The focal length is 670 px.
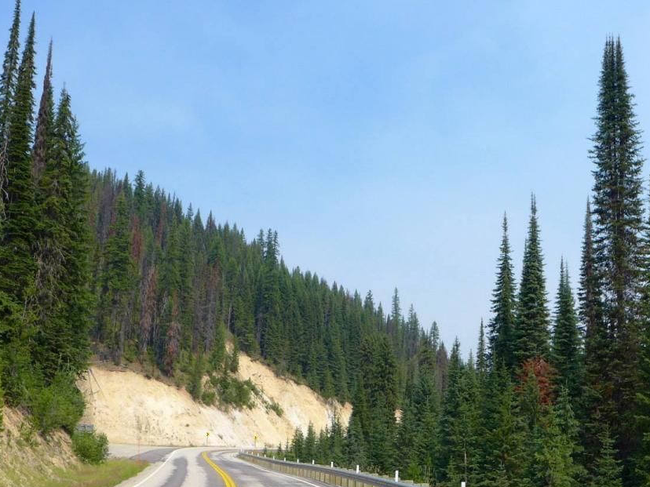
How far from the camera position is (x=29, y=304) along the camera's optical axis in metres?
43.4

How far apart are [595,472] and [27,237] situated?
125ft

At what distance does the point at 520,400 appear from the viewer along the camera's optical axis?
49.0 metres

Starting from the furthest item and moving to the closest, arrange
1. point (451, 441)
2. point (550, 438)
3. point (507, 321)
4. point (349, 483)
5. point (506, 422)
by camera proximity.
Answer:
1. point (507, 321)
2. point (451, 441)
3. point (506, 422)
4. point (550, 438)
5. point (349, 483)

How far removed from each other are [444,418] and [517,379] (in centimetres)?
729

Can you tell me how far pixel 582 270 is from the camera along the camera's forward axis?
54.7m

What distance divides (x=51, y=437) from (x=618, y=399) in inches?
1390

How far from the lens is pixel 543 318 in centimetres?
6105

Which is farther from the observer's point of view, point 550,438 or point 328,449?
point 328,449

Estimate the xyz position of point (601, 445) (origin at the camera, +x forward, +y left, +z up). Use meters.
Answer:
(40.83, -17.12, -12.49)

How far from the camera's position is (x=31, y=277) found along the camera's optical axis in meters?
41.8

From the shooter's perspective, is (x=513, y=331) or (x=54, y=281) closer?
(x=54, y=281)

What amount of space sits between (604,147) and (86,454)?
41886 mm

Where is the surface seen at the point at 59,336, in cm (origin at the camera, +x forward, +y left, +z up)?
(4794, 1887, -663)

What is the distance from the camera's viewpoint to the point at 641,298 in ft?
135

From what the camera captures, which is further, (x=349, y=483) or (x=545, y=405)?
(x=545, y=405)

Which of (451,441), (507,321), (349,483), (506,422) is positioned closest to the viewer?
(349,483)

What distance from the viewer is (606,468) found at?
116 feet

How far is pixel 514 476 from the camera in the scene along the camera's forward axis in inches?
1709

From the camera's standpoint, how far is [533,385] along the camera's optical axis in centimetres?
4881

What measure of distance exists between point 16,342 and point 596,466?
34034 mm

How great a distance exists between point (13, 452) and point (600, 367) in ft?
114

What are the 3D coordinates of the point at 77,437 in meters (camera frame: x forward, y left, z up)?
(46.07, 17.04, -13.44)
